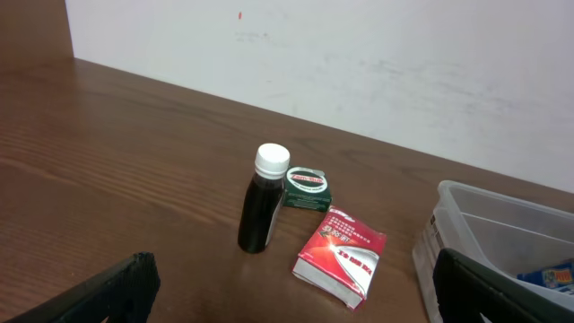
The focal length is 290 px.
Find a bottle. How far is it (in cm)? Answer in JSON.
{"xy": [264, 196], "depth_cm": 26.4}
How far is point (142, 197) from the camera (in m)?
0.333
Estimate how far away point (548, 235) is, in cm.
32.3
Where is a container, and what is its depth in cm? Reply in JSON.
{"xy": [508, 232], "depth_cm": 31.7}
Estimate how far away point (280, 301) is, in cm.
26.4
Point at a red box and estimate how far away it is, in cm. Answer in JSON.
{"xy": [335, 265], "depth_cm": 26.8}
